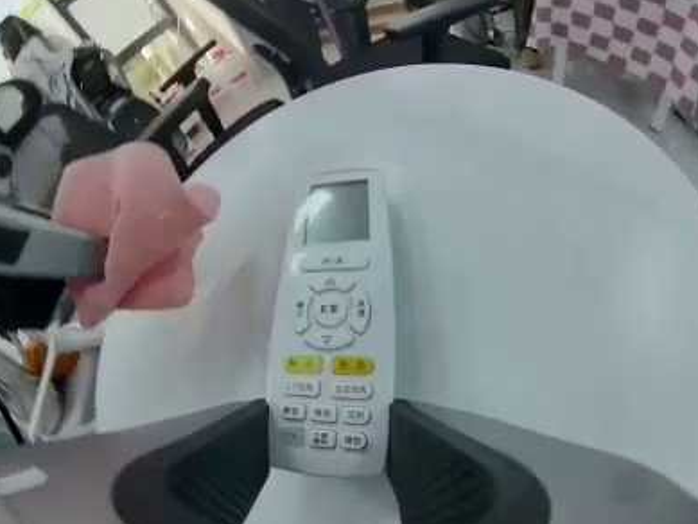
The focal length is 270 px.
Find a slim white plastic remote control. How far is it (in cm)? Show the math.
Pixel: (332, 329)
Opposite edges: (273, 323), (393, 323)
Apparent size = 393 - 273 = 120 px
Real size ≈ 4.9 cm
Distance from the camera = focal length * real size / apparent size = 270 * 4.9 / 120 = 11.0 cm
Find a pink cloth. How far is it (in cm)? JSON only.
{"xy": [126, 194], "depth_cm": 12.3}
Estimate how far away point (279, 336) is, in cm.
10.7
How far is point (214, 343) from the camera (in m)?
0.175
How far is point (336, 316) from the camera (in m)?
0.107
